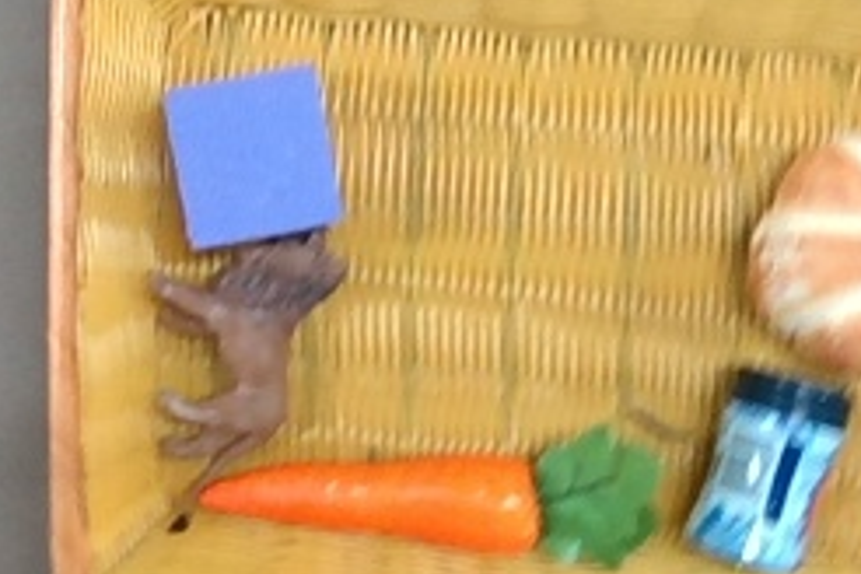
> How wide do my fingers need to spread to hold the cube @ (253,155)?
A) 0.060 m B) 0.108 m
A)
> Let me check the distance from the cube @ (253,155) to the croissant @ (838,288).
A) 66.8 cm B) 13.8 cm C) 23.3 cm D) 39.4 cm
C)
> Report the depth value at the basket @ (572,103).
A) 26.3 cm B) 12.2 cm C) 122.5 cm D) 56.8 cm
D)
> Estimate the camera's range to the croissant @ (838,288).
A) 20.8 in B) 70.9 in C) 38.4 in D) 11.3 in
A)
